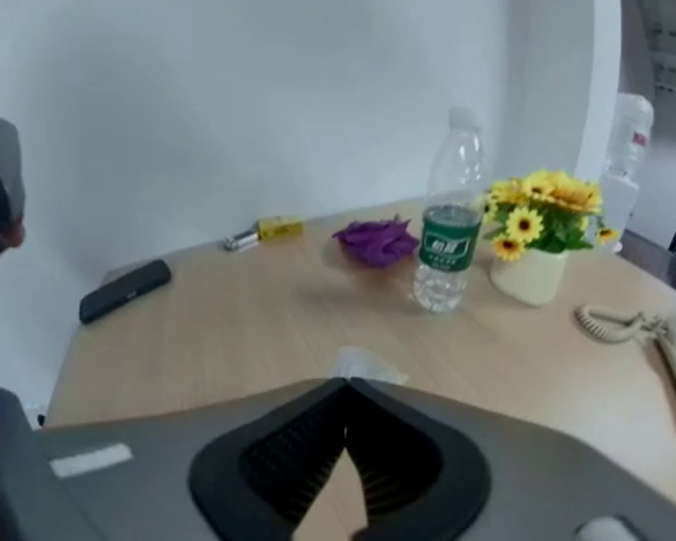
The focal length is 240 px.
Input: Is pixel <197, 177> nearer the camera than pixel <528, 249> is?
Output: No
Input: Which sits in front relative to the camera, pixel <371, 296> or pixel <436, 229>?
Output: Pixel <436, 229>
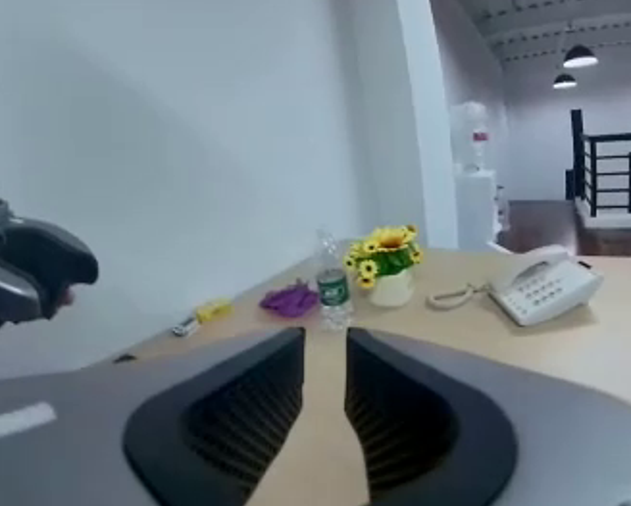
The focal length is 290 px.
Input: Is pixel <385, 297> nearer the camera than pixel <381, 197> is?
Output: Yes
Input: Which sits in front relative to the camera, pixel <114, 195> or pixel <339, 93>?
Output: Pixel <114, 195>
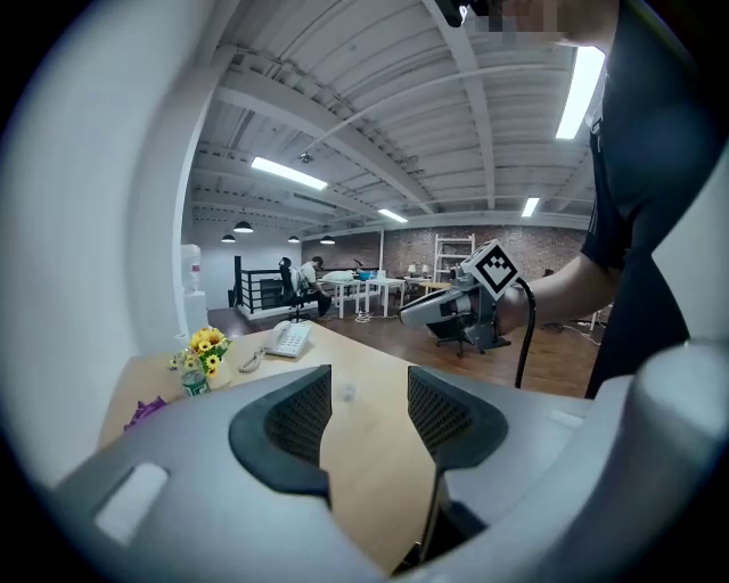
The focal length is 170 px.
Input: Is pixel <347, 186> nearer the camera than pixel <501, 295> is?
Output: No
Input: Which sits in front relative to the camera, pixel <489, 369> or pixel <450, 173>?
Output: Pixel <489, 369>
